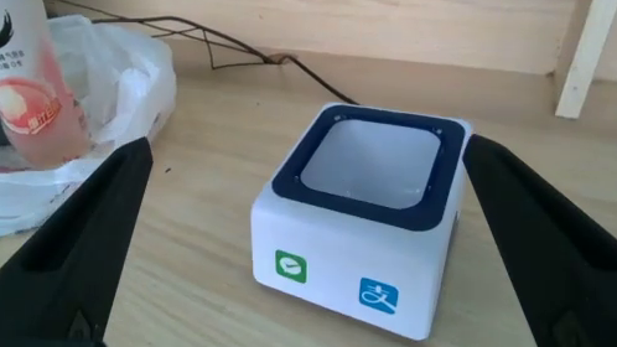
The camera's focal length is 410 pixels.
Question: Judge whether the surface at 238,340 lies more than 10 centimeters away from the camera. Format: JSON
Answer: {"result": true}

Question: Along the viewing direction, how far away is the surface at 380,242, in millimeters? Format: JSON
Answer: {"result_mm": 185}

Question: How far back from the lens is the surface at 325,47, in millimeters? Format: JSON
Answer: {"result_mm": 564}

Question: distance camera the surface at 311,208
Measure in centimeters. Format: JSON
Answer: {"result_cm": 20.1}

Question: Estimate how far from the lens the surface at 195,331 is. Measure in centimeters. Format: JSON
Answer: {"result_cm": 21.7}

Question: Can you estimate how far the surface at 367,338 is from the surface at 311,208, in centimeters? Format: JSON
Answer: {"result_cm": 7.1}

